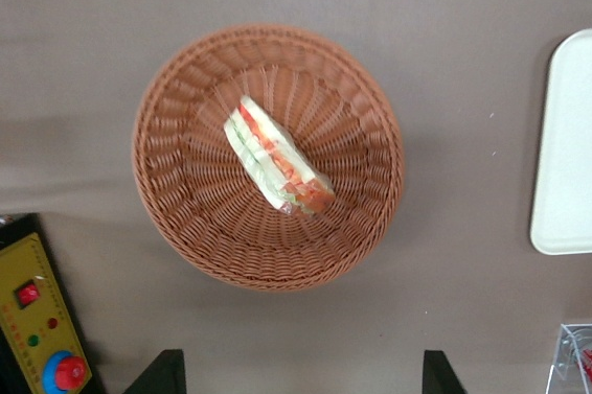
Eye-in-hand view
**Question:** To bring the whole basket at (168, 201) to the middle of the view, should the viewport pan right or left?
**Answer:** Left.

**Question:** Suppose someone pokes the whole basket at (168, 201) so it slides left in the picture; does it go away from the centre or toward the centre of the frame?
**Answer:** Away from the centre.

